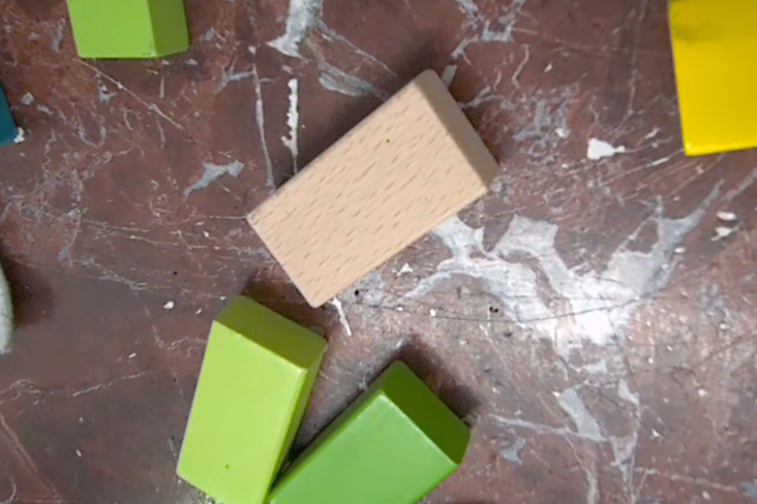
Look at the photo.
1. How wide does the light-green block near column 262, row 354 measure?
3.2cm.
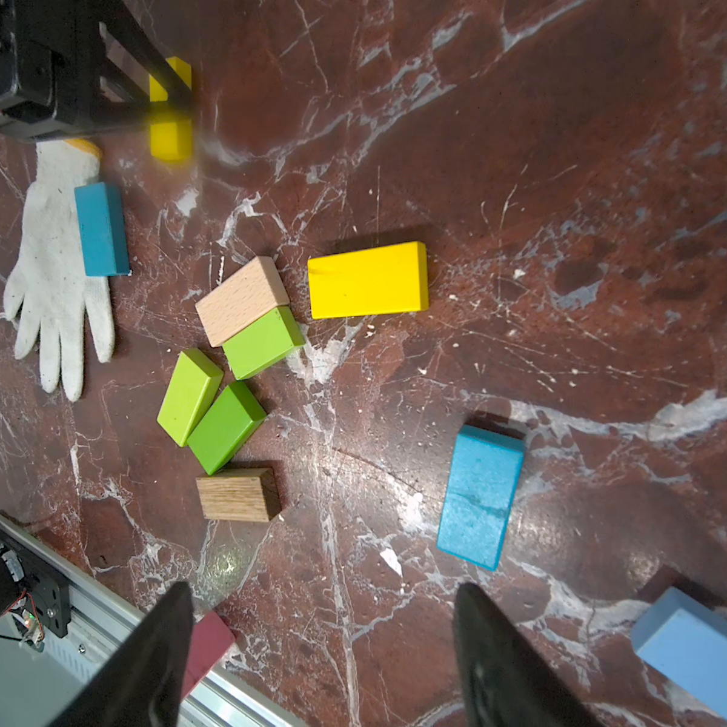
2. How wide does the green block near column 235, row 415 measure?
3.2cm.
